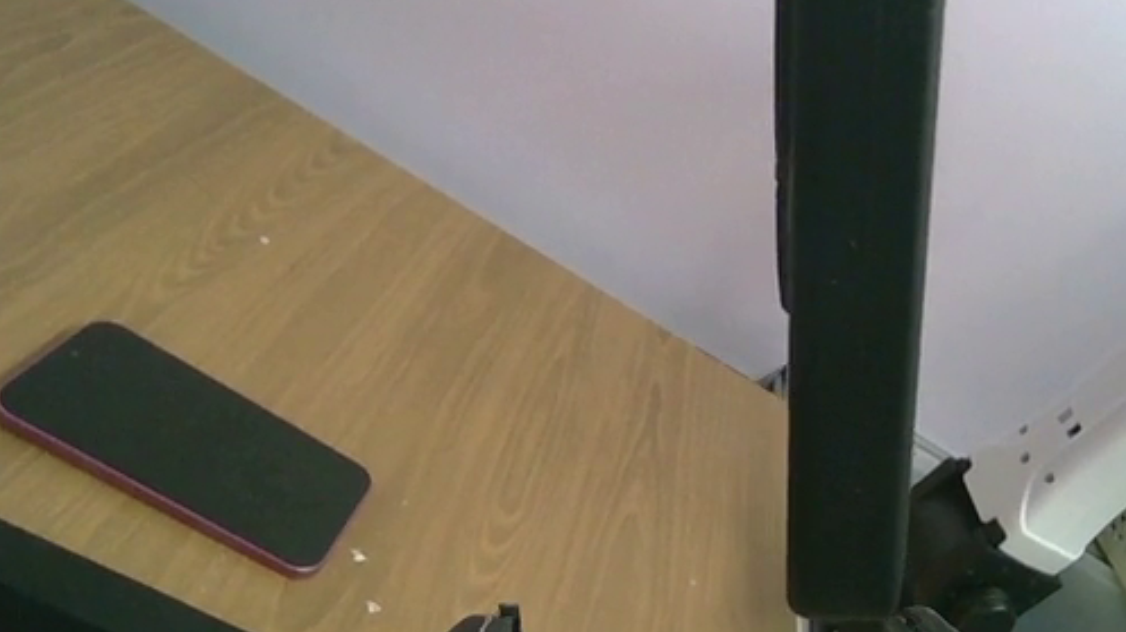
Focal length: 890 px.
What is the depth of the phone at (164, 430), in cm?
37.0
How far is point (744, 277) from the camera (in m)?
0.759
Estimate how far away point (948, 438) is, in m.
0.832
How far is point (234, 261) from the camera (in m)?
0.496
